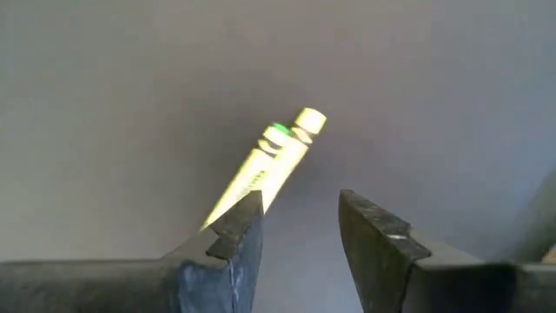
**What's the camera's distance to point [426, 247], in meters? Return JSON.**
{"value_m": 0.060}

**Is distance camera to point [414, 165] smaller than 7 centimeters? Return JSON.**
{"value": false}

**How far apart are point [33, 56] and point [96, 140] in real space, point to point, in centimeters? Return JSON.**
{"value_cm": 3.7}

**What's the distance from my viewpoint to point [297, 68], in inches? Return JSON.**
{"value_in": 4.7}

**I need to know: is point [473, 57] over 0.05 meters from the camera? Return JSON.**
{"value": true}

